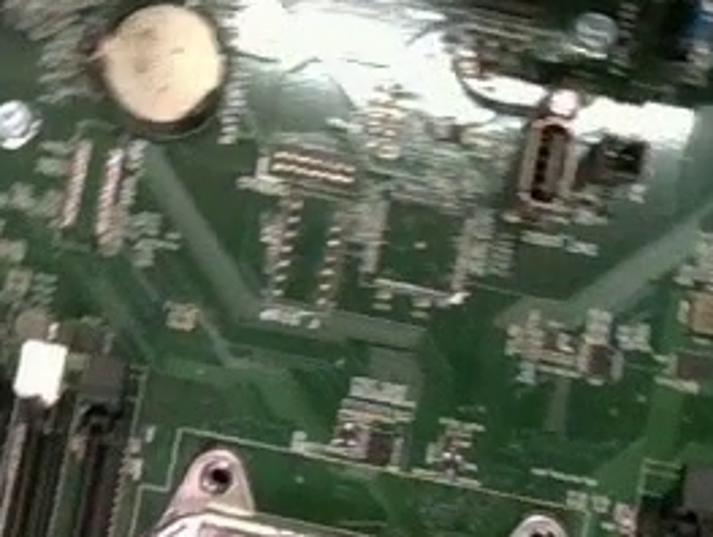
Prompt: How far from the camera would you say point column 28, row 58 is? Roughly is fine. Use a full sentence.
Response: Seen from the camera, point column 28, row 58 lies at a depth of 186 millimeters.

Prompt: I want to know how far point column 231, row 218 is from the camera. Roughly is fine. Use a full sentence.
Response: The distance from the camera to point column 231, row 218 is 185 millimeters.

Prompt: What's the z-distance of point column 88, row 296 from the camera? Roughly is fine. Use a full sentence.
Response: Point column 88, row 296 lies at roughly 182 millimeters from the camera.

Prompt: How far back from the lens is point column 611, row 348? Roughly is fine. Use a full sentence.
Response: From the lens, point column 611, row 348 is about 187 millimeters away.

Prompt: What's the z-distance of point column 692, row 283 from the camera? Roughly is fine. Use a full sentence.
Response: In this image, the depth of point column 692, row 283 is roughly 189 millimeters.

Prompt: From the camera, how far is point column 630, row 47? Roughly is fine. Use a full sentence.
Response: The scene depth at point column 630, row 47 is 194 millimeters.

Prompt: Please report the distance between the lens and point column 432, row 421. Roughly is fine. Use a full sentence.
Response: From the viewpoint of this photo, point column 432, row 421 is 183 millimeters away.

